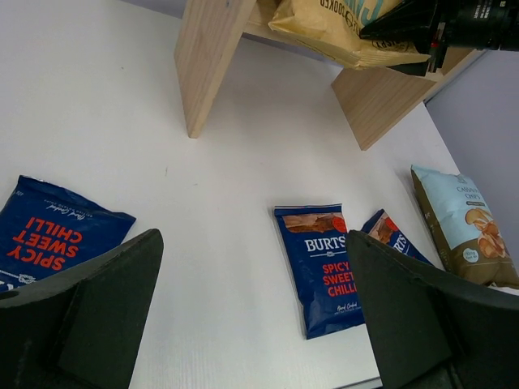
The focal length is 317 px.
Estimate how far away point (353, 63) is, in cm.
39.1
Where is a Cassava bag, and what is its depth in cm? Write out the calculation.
Pixel: (454, 223)
Edge pixels: (433, 240), (492, 216)
Apparent size = sqrt((492 - 433)^2 + (240 - 216)^2) = 64 px
Actual size: about 13.2 cm
Distance = focal length * actual size / apparent size = 317 * 13.2 / 64 = 65.4 cm
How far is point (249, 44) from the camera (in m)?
0.713
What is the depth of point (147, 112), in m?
0.501
